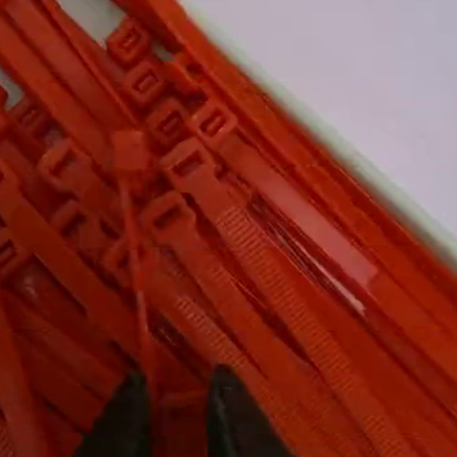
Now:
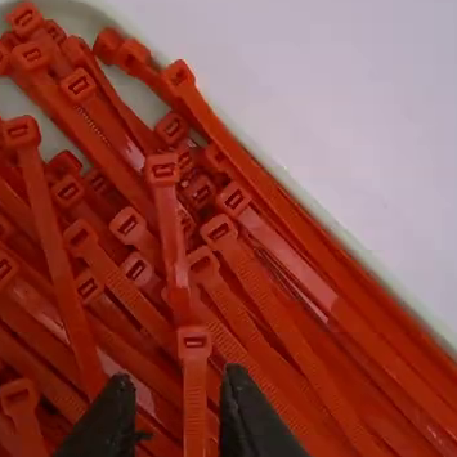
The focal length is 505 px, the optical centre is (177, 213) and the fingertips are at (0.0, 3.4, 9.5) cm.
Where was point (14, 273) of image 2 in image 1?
out of view
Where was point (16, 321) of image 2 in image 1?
out of view
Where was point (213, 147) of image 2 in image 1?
[182, 55]
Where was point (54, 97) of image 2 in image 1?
out of view
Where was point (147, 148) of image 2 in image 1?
[97, 70]
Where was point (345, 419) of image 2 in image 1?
[387, 437]
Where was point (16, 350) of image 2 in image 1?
out of view
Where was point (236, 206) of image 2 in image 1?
[215, 133]
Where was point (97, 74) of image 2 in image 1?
out of view
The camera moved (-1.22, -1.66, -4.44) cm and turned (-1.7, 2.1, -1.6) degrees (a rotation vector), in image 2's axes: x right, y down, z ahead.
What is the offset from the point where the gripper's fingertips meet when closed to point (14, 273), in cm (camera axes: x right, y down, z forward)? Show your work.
Match in image 1: out of view, so can't triangulate
Depth by eye ≈ 13.4 cm
Right of the camera = (x - centre x) · depth / focal length = (14 - 177) · 13.4 / 505 = -4.3 cm
Down from the camera = (y - centre y) · depth / focal length = (273 - 213) · 13.4 / 505 = 1.6 cm
From the fingertips = (right, down, depth) - fingertips = (-4.3, 1.6, 13.4) - (0.0, 3.4, 9.5) = (-4.3, -1.8, 3.9) cm
Between the fingers? no
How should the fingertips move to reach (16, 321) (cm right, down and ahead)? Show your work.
Match in image 1: out of view, so can't triangulate
Depth by eye ≈ 13.7 cm
Right of the camera = (x - centre x) · depth / focal length = (16 - 177) · 13.7 / 505 = -4.4 cm
Down from the camera = (y - centre y) · depth / focal length = (321 - 213) · 13.7 / 505 = 2.9 cm
From the fingertips = (right, down, depth) - fingertips = (-4.4, 2.9, 13.7) - (0.0, 3.4, 9.5) = (-4.4, -0.5, 4.2) cm
Between the fingers? no
